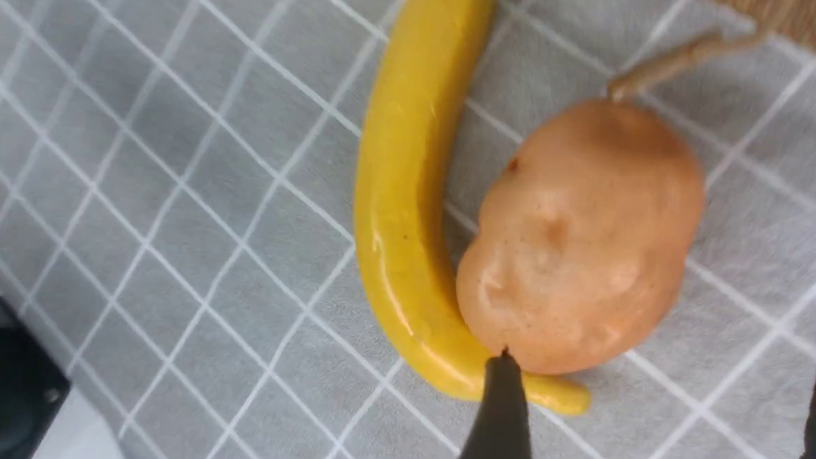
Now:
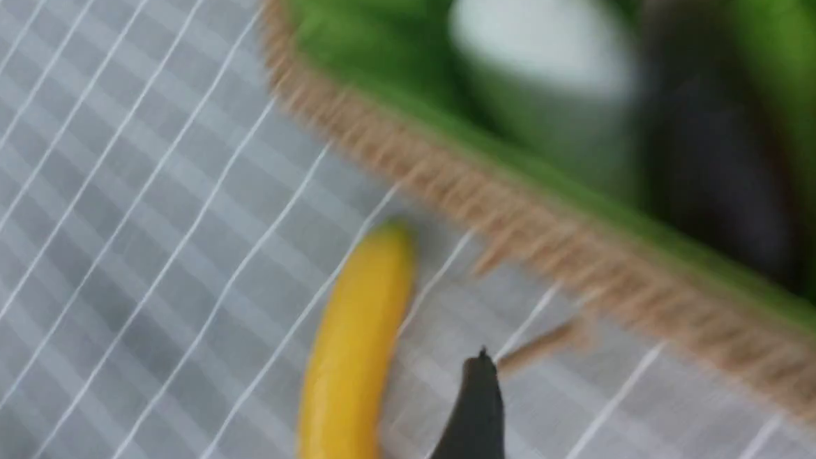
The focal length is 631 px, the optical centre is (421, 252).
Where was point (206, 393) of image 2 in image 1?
[240, 170]
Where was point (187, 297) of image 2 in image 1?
[206, 63]
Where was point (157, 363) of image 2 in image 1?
[180, 141]
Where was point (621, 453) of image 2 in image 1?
[743, 201]
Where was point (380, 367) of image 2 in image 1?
[449, 117]
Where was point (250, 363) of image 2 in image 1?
[288, 133]
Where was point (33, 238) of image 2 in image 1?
[20, 12]
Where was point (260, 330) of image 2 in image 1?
[297, 94]
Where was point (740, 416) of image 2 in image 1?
out of view
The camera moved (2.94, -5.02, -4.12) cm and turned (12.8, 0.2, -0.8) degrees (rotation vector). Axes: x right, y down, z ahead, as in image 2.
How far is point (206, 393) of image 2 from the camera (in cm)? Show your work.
Match in image 1: (240, 170)
Lens distortion: small
Without the rotation = (240, 170) rotated by (-12.8, -0.2, 0.8) degrees = (239, 309)
Parallax in y = 309 - 393 = -84 px
Pixels from centre = 309 - 252 = 57 px
Depth = (focal length · move down - pixels from centre · move ahead) / parallax = (631 · (-5.02) - 57 · (-4.12)) / (-84) = (-3167.62 - (-234.84)) / (-84) = -2932.78 / (-84) = 34.9 cm
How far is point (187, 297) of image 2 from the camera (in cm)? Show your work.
Match in image 1: (206, 63)
Lens distortion: small
Without the rotation = (206, 63) rotated by (-12.8, -0.2, 0.8) degrees = (214, 206)
Parallax in y = 206 - 297 = -91 px
Pixels from centre = 206 - 252 = -46 px
Depth = (focal length · move down - pixels from centre · move ahead) / parallax = (631 · (-5.02) - (-46) · (-4.12)) / (-91) = (-3167.62 - 189.52) / (-91) = -3357.14 / (-91) = 36.9 cm
